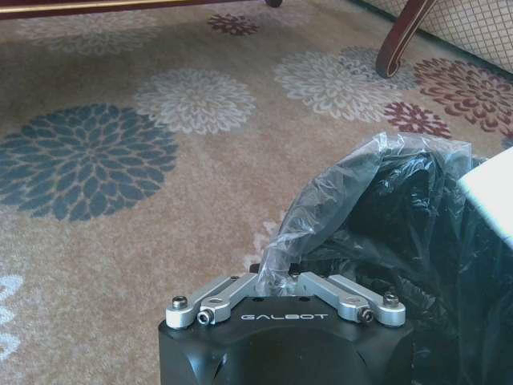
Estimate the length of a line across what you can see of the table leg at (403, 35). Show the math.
Real span ≈ 7.7 cm
Opposite edges: (391, 28), (410, 39)
Span in the image = √((410 − 391)² + (39 − 28)²) = 22 px
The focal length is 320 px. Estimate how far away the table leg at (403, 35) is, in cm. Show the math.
Distance from the camera = focal length × real span ÷ span in the image = 320 × 7.7 ÷ 22 = 112.0 cm
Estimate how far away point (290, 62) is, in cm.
112.4
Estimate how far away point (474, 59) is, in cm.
142.2
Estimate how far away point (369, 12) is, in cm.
164.9
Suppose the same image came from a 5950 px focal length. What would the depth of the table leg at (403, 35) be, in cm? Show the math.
Distance from the camera = focal length × real span ÷ span in the image = 5950 × 7.7 ÷ 22 = 2082.5 cm
